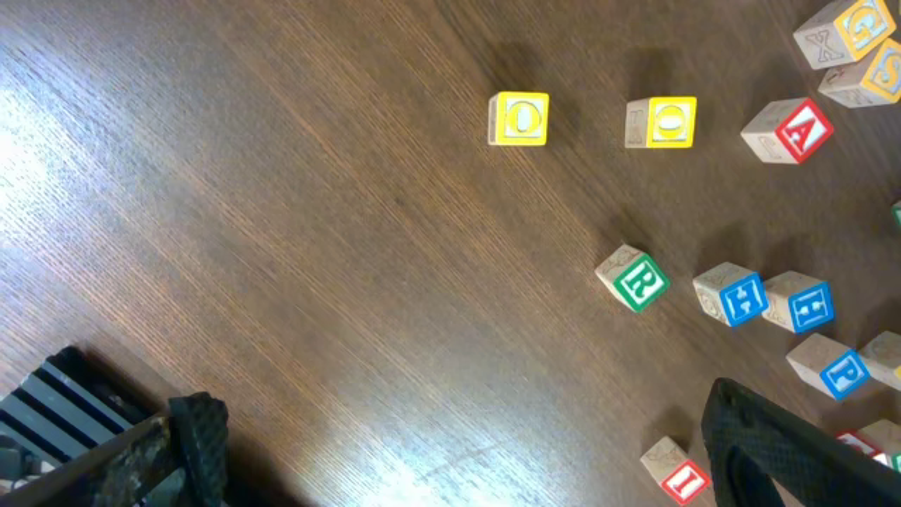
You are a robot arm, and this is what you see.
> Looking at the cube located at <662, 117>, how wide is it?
Maybe 4.0 cm.
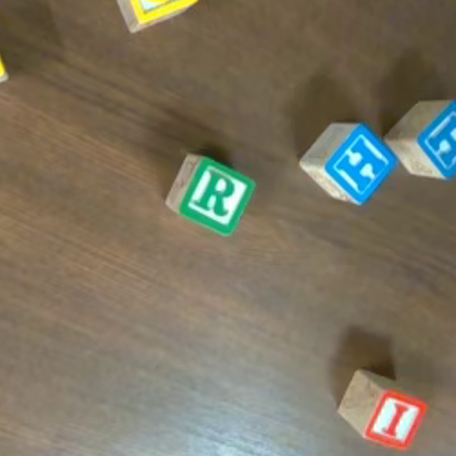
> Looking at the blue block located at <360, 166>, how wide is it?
Maybe 3.1 cm.
